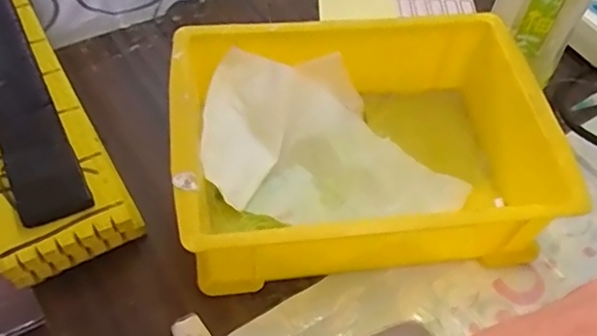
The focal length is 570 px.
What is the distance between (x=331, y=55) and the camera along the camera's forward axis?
427mm

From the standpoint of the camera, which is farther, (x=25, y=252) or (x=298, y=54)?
(x=298, y=54)

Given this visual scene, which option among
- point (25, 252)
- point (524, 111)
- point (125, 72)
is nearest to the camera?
point (25, 252)

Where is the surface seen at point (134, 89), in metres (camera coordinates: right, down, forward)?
(-0.137, -0.065, 0.481)

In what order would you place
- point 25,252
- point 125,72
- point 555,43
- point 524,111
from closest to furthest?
point 25,252 → point 524,111 → point 555,43 → point 125,72

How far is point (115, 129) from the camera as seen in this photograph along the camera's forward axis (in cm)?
46.1

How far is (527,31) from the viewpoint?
419 mm

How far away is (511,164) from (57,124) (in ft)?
1.025

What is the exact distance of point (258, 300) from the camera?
1.204 feet

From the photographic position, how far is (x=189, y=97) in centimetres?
39.2

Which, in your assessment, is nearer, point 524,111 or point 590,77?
point 524,111

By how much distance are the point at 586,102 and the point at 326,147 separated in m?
0.228

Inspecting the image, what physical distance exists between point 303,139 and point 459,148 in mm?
121

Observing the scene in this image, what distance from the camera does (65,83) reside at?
0.425 metres

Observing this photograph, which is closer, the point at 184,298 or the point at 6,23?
the point at 184,298

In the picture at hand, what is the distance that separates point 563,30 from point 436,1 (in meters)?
0.165

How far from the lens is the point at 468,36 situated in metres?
0.434

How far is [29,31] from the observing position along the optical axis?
0.444 meters

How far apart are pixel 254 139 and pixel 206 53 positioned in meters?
0.069

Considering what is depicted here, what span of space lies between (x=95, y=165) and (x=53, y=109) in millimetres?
56

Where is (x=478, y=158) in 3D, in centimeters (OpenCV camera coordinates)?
(13.6, -0.7, 43.1)

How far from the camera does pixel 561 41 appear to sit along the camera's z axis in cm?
42.8

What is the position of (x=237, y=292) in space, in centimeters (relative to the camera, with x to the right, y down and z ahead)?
(-3.9, 8.1, 36.7)
